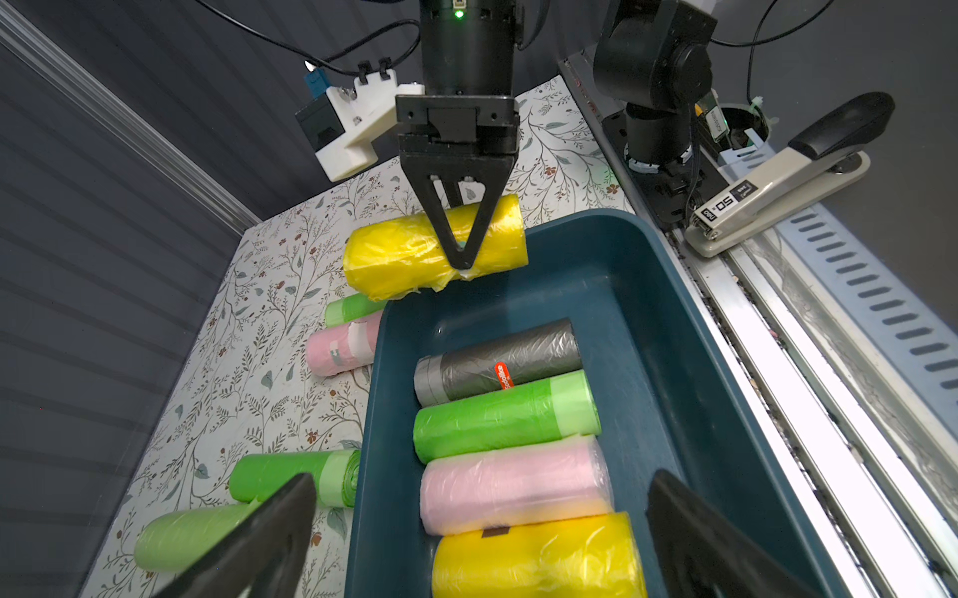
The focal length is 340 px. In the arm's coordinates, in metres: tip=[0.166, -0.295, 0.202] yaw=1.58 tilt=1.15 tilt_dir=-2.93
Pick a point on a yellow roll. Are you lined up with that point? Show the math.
Yellow roll: pixel (393, 253)
Going straight down, the gripper lands at: (577, 527)
Gap right in the image ≈ -0.083 m
Gap up in the image ≈ 0.149 m
Image right, in the arm's axes = (cos(yaw), sin(yaw)) = (cos(1.58), sin(1.58)) = (-0.009, 1.000)
Image up, in the arm's axes = (-sin(yaw), cos(yaw)) = (-1.000, -0.009)
Move = gap right * image right + gap up * image up = -0.083 * (-0.009, 1.000) + 0.149 * (-1.000, -0.009) = (-0.148, -0.084) m
New position = tip + move = (0.166, -0.295) + (-0.148, -0.084) = (0.018, -0.379) m
Distance to move = sqrt((-0.148)^2 + (-0.084)^2) = 0.170 m
Lined up (within 0.02 m)? 0.170 >= 0.02, so no
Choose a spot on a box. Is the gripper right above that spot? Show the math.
Box: pixel (699, 388)
Going straight down, the gripper lands at: (577, 527)
Gap right in the image ≈ 0.090 m
Gap up in the image ≈ 0.068 m
Image right, in the arm's axes = (cos(yaw), sin(yaw)) = (cos(1.58), sin(1.58)) = (-0.009, 1.000)
Image up, in the arm's axes = (-sin(yaw), cos(yaw)) = (-1.000, -0.009)
Move = gap right * image right + gap up * image up = 0.090 * (-0.009, 1.000) + 0.068 * (-1.000, -0.009) = (-0.069, 0.089) m
New position = tip + move = (0.166, -0.295) + (-0.069, 0.089) = (0.097, -0.206) m
Distance to move = sqrt((-0.069)^2 + 0.089^2) = 0.113 m
Lined up (within 0.02 m)? 0.113 >= 0.02, so no
